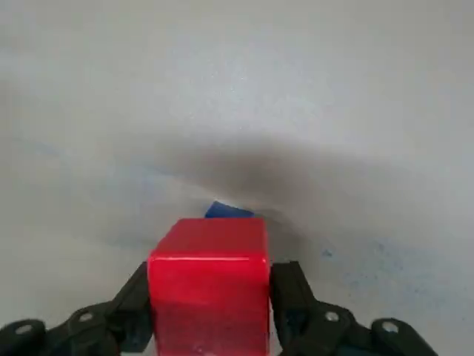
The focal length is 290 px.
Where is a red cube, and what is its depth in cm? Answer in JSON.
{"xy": [208, 267], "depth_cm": 11.2}
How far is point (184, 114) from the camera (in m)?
0.209
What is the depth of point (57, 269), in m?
0.235
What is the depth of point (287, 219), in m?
0.216
